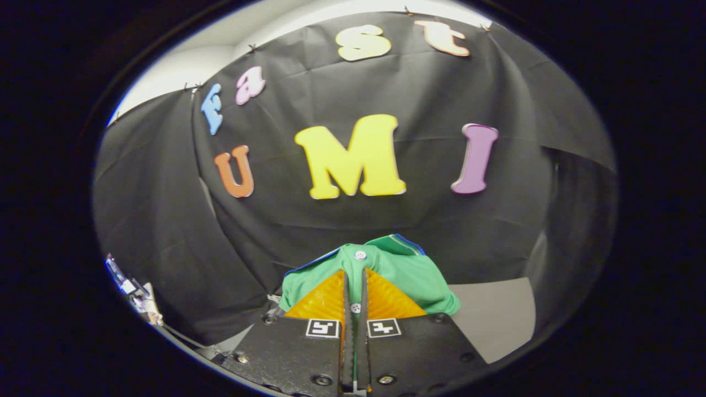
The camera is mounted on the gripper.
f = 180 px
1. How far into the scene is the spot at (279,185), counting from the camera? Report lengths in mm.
723 mm
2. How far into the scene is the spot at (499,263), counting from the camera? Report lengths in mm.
591 mm
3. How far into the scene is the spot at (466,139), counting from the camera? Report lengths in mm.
456 mm
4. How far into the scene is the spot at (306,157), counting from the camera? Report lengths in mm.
625 mm
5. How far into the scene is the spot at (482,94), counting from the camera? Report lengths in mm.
351 mm
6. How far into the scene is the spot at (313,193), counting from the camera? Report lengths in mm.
690 mm
